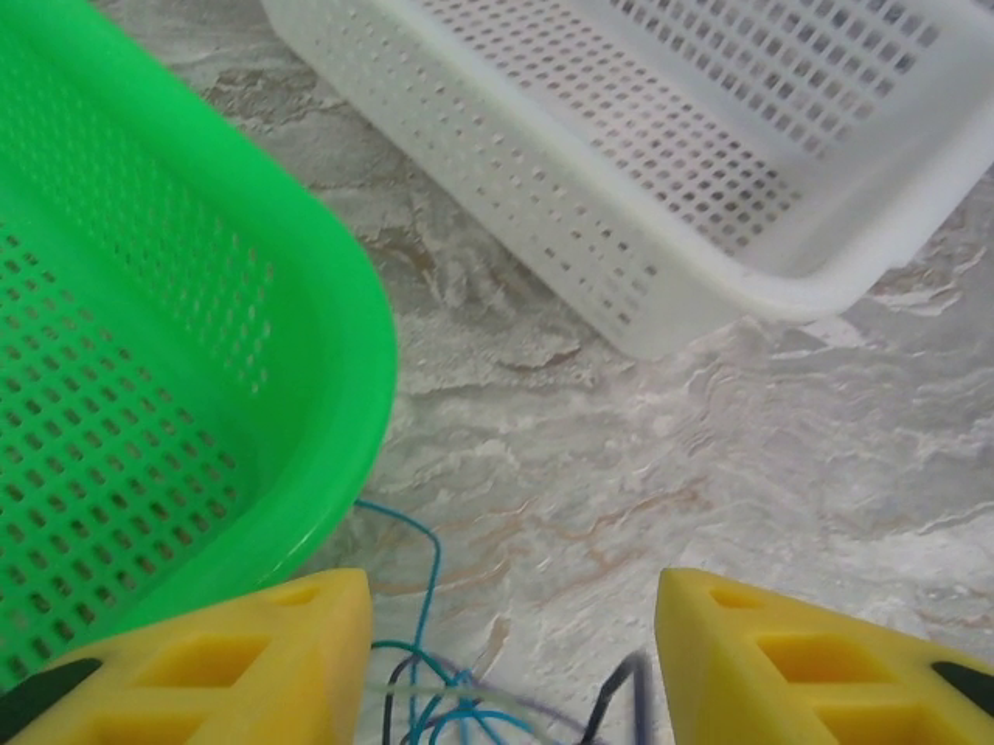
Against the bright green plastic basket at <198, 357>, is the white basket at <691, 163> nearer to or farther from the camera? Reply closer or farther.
Farther.
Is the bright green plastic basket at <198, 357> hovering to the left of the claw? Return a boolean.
True
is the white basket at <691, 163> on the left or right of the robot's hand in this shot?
Right.
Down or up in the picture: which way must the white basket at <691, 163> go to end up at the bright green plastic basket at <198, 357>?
Down.
